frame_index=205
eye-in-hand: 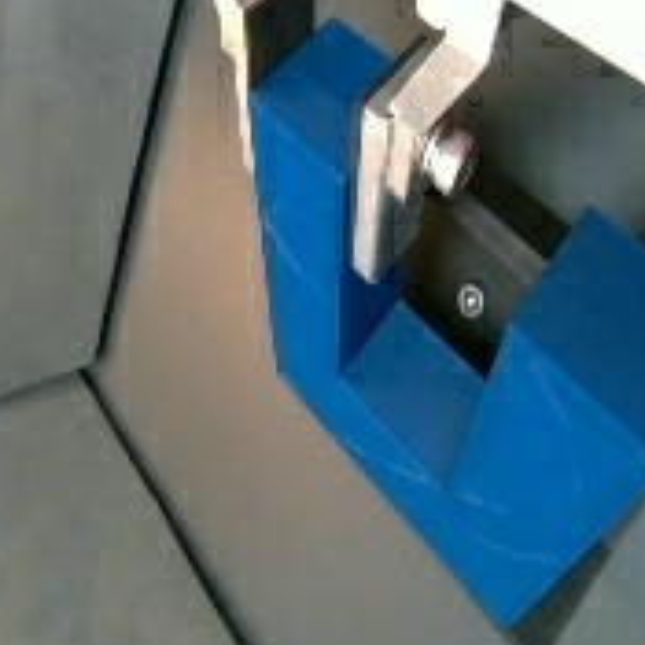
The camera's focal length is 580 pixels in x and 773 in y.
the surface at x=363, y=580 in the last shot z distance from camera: 26.7 centimeters
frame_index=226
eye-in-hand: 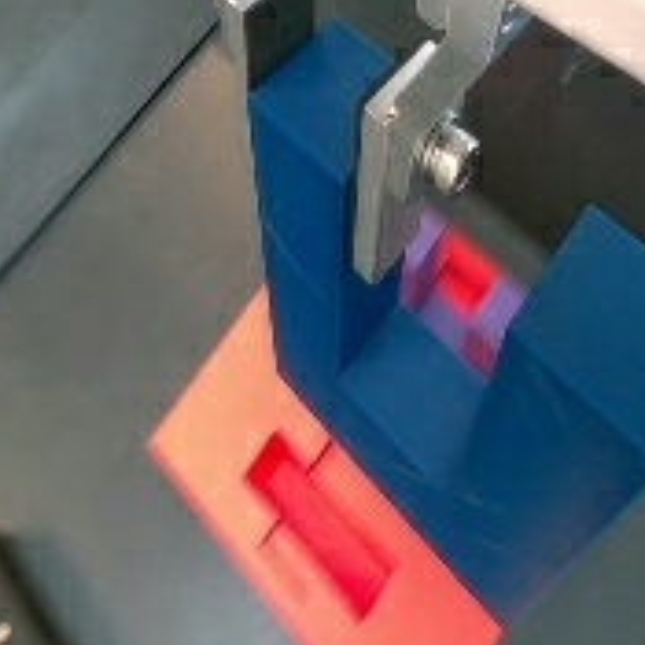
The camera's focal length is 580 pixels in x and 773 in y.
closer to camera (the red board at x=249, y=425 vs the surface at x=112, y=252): the red board at x=249, y=425
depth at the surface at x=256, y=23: 12.5 centimeters
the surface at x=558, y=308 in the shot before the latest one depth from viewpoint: 10.8 centimeters
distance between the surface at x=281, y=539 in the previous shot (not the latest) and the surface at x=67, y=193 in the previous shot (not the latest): 19.2 centimeters
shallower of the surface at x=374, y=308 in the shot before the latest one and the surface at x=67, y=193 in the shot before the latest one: the surface at x=374, y=308 in the shot before the latest one
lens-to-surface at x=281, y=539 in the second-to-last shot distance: 29.6 centimeters
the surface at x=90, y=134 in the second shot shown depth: 52.8 centimeters
